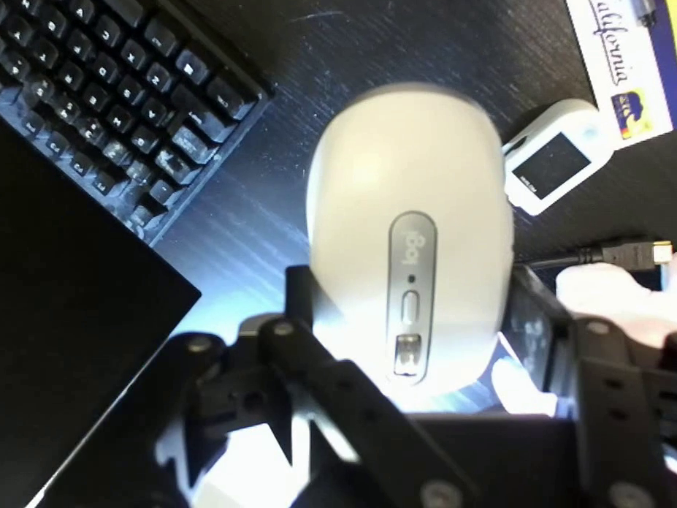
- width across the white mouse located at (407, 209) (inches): 2
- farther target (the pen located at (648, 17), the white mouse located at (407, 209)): pen
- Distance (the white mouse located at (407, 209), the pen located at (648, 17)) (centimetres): 22
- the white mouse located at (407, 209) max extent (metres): 0.09
